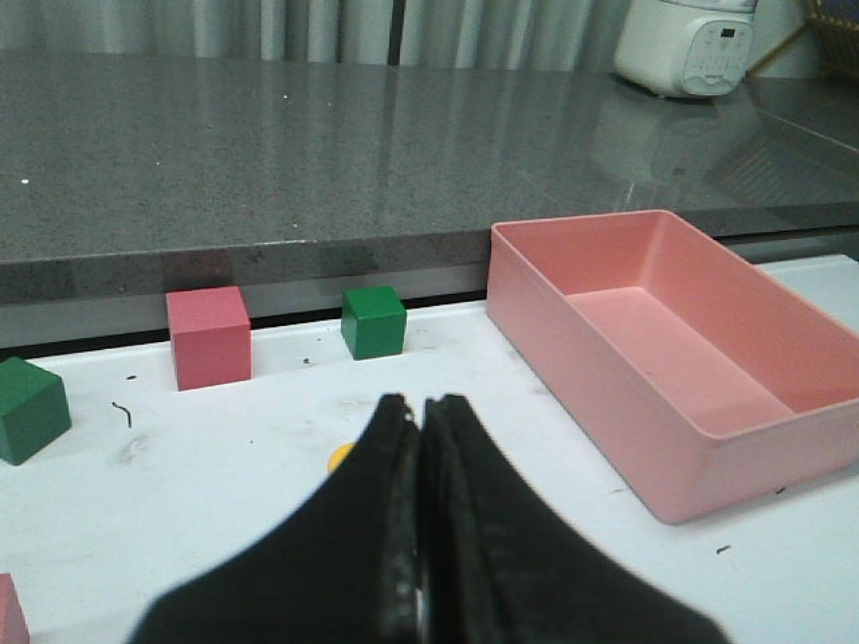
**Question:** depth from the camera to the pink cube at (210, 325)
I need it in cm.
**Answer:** 53.9 centimetres from the camera.

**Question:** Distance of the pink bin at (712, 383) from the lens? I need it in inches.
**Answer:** Roughly 25.6 inches.

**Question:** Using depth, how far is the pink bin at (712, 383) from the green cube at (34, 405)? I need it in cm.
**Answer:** The distance is about 58.5 centimetres.

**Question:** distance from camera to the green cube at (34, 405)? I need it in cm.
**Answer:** Maybe 46.6 centimetres.

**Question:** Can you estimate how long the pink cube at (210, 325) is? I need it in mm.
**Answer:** I'd put the pink cube at (210, 325) at 84 millimetres.

